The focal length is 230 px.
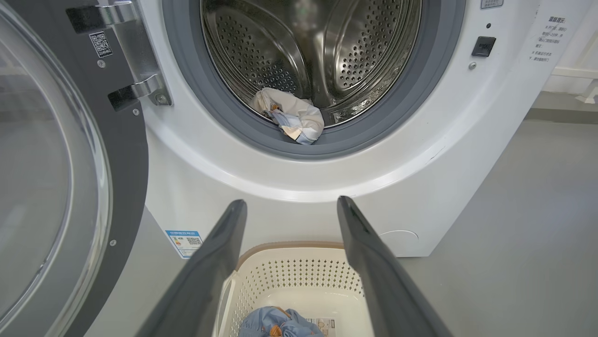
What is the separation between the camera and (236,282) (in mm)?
369

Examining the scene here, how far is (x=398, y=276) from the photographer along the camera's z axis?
6.5cm

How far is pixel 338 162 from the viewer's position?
0.352m

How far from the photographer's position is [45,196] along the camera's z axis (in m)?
0.182

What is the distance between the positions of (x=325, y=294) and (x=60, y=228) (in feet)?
1.438

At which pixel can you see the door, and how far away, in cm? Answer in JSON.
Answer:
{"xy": [133, 154], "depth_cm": 23.9}

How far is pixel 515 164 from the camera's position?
0.779 m

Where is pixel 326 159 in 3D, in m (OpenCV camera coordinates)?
(0.043, -0.006, 0.353)

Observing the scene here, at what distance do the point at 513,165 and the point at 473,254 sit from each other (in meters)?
0.469

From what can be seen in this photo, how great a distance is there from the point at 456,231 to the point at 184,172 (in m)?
0.639

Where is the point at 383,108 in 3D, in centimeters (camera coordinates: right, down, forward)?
(11.9, -7.7, 31.9)

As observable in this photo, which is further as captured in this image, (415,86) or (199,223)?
(199,223)

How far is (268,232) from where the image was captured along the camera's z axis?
1.420 feet

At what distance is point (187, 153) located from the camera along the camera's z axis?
320mm

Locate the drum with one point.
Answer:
[280,47]

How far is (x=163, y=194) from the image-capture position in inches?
14.13

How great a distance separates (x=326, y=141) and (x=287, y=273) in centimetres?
27.9

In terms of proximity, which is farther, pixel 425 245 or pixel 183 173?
pixel 425 245

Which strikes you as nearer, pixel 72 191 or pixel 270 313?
pixel 72 191
